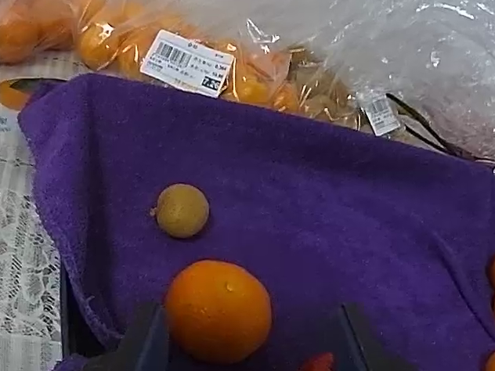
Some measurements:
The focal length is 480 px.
Not the length, the width: how wide is the small brownish-green round fruit at pixel [181, 212] in inches? -> 0.9
In terms of distance to the camera, which is greater: the orange at pixel [216, 304] or the small brownish-green round fruit at pixel [181, 212]? -> small brownish-green round fruit
